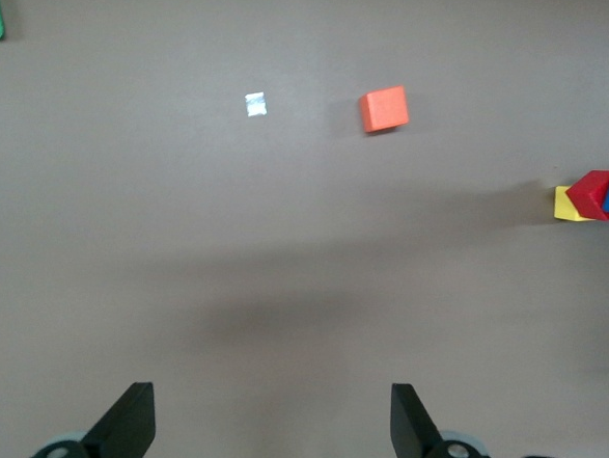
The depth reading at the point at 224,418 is 642 mm.
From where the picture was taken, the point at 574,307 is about 665 mm away.
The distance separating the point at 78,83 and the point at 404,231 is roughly 510 mm.
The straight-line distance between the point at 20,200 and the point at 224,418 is 450 mm.
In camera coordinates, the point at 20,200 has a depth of 564 mm.
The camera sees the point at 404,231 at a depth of 620 mm.
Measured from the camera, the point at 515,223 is 634 mm away.
